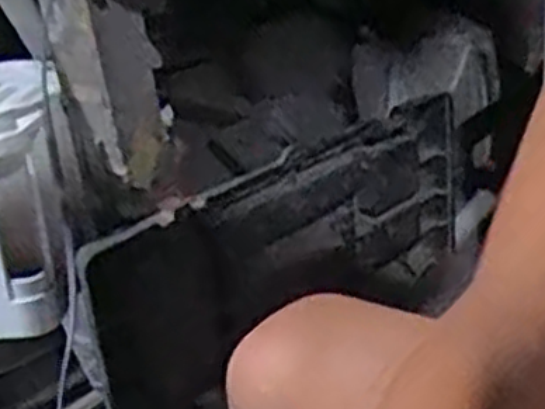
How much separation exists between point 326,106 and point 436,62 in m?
0.305

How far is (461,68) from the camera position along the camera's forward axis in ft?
4.309

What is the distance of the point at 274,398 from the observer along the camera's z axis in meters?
0.483

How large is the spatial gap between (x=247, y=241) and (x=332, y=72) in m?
0.818

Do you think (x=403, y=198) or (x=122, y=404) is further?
(x=403, y=198)

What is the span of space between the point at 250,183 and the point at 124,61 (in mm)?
141

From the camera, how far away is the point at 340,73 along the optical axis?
5.205 ft

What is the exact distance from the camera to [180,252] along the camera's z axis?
0.731m

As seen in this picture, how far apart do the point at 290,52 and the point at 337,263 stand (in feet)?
2.018

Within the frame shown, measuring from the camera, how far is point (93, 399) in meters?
1.056

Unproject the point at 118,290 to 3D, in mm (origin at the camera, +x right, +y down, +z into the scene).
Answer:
(-110, 62, 695)

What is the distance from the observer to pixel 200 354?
78.8 cm

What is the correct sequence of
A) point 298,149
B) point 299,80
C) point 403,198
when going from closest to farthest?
point 298,149 → point 403,198 → point 299,80

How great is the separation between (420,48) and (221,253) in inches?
24.69

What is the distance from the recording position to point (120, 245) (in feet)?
2.237

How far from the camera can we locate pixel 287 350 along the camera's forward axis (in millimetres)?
503

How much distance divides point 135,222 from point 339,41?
36.31 inches

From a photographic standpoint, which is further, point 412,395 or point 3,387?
point 3,387

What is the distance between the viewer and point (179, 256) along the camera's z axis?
730mm

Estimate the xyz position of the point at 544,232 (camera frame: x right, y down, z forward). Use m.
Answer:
(0.097, 0.010, 0.333)

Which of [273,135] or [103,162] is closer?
[103,162]

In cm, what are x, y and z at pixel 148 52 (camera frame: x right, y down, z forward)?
(-9.2, -11.2, 71.4)

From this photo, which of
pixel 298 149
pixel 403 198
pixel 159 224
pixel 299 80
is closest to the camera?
pixel 159 224
